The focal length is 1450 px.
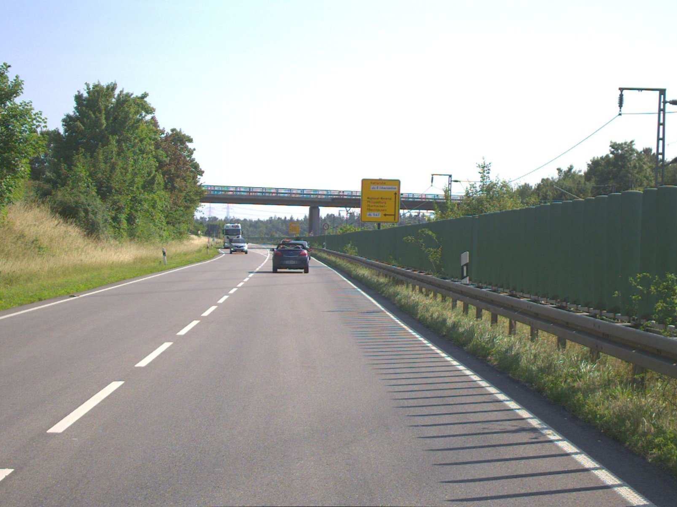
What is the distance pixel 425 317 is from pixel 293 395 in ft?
49.0

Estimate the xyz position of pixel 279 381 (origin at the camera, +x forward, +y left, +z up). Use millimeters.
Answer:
(15936, 648, -1397)

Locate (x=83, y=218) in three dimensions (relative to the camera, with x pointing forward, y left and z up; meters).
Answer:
(77.60, 13.67, 1.86)

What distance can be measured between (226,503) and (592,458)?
2.98 metres

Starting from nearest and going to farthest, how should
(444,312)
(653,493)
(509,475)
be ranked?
(653,493), (509,475), (444,312)

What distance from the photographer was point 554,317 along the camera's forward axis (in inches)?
652

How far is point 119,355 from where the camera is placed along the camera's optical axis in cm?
1951

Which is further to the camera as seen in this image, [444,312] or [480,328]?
[444,312]

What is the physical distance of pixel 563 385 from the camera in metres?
14.5

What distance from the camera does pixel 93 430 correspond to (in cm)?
1176

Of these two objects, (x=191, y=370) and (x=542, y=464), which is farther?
(x=191, y=370)

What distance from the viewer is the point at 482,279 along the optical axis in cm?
2552

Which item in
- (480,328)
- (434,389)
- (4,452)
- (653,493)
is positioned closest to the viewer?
(653,493)

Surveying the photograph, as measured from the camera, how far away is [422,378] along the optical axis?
1623cm

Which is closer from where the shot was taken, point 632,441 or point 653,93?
point 632,441

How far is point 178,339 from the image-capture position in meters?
22.7

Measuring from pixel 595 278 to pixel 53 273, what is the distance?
109ft

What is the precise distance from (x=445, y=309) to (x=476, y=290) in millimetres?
3007

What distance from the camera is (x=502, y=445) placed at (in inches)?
426

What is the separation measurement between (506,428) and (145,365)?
717 cm

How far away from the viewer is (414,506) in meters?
8.37

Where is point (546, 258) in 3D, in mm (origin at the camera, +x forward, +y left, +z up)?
(19407, -2775, -72)

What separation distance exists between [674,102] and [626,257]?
36653 millimetres
